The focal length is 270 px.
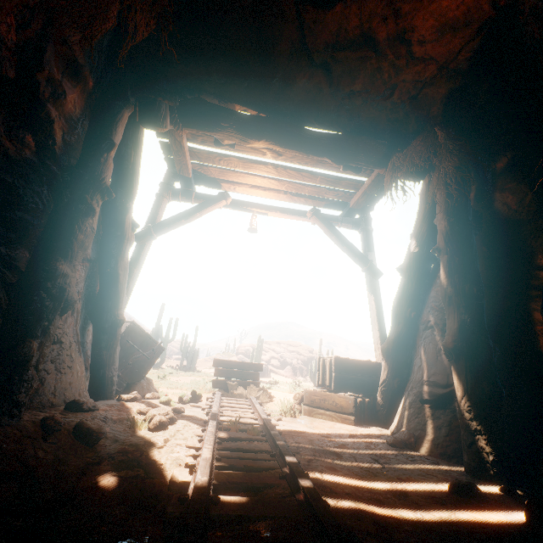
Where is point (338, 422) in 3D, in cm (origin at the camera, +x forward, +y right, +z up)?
(454, 111, -253)

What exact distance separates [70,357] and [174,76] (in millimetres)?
3709

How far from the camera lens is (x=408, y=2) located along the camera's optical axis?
8.65 ft

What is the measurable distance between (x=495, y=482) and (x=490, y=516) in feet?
2.66

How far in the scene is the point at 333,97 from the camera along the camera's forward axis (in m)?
3.56

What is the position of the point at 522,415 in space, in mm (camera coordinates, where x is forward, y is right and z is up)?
(2877, 2657, -1524)

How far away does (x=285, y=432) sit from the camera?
3650 mm

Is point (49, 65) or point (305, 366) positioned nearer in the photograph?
point (49, 65)

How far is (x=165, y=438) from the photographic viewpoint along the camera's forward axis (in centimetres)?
277

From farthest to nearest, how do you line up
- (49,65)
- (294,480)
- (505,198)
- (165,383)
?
(165,383), (505,198), (49,65), (294,480)

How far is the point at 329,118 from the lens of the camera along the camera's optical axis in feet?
12.7

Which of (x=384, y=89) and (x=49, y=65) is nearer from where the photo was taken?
(x=49, y=65)

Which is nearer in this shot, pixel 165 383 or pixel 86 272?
pixel 86 272

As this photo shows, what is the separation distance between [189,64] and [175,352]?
55279 millimetres

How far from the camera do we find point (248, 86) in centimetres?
348

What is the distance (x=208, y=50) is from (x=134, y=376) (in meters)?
5.57

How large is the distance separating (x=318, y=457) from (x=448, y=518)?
118 centimetres

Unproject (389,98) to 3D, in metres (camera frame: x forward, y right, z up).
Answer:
(3.48, 1.51, 2.22)

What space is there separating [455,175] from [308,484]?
11.3 ft

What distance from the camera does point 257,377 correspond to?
6.41 meters

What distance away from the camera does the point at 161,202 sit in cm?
591

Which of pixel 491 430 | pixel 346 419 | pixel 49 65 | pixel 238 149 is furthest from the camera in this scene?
pixel 238 149

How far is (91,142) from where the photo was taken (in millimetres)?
3078
